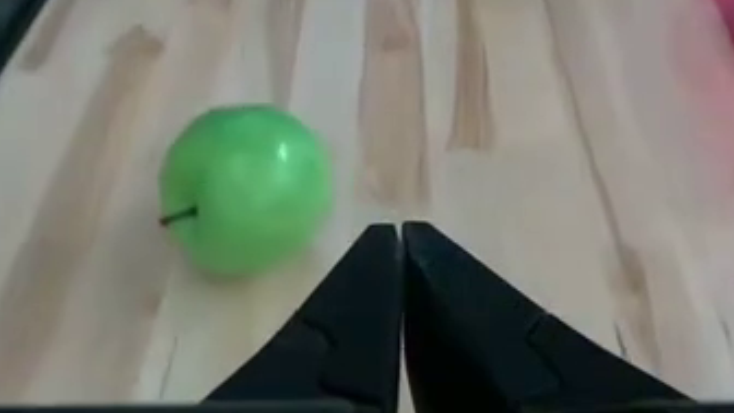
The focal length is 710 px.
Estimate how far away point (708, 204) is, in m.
0.41
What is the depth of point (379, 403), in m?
0.06
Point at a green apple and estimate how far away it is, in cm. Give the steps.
Pixel: (245, 171)
Edge pixels: (160, 190), (330, 190)
Size in pixels = 330 − 160 = 170 px
True size ≈ 8.0 cm
Depth = focal length × true size / size in pixels = 710 × 8.0 / 170 = 33.4 cm
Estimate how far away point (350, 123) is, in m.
0.44
